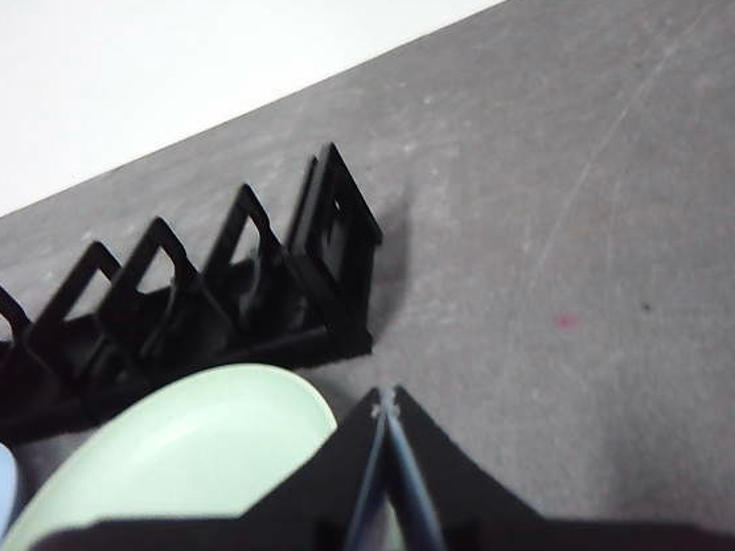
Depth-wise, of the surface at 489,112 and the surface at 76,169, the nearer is the surface at 489,112.
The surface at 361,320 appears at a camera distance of 13.4 inches.
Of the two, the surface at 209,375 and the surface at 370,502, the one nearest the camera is the surface at 370,502.
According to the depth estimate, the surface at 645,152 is 14.3 inches from the camera.
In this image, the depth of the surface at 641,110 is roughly 15.6 inches.
